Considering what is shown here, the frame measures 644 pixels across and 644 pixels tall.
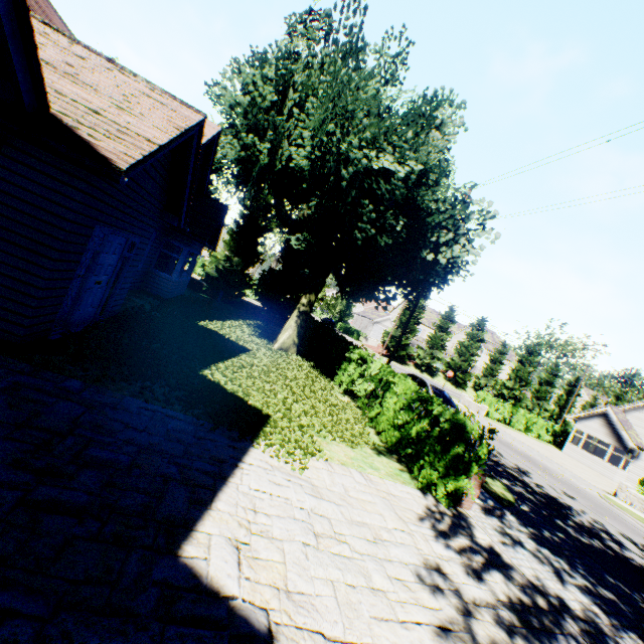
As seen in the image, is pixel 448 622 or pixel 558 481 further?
pixel 558 481

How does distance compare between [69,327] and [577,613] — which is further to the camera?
[69,327]

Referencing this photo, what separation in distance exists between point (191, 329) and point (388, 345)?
37.0 m

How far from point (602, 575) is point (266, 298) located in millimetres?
19428

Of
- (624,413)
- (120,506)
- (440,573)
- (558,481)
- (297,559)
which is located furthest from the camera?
(624,413)

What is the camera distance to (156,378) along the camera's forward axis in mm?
6309

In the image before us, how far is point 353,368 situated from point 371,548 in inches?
333

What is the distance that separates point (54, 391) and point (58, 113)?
404 cm

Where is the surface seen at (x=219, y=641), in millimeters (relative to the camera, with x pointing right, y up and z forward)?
(-771, -2411, 2430)

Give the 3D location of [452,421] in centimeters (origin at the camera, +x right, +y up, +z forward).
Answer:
(265, -202, 655)

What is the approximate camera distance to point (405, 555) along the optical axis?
4422 millimetres

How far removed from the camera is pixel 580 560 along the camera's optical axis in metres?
6.82

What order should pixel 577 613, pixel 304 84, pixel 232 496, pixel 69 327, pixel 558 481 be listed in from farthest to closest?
1. pixel 558 481
2. pixel 304 84
3. pixel 69 327
4. pixel 577 613
5. pixel 232 496

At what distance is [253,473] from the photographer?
4699mm

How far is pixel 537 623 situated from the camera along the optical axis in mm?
4297

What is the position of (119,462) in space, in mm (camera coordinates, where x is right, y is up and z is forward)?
(-2351, -1628, 3734)

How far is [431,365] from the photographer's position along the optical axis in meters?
47.1

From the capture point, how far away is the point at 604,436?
26188mm

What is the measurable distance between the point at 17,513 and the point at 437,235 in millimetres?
13608

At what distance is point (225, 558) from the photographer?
10.3ft

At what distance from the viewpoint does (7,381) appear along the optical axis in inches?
166

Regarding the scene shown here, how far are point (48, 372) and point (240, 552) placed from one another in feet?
13.1

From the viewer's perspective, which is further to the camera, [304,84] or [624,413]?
[624,413]
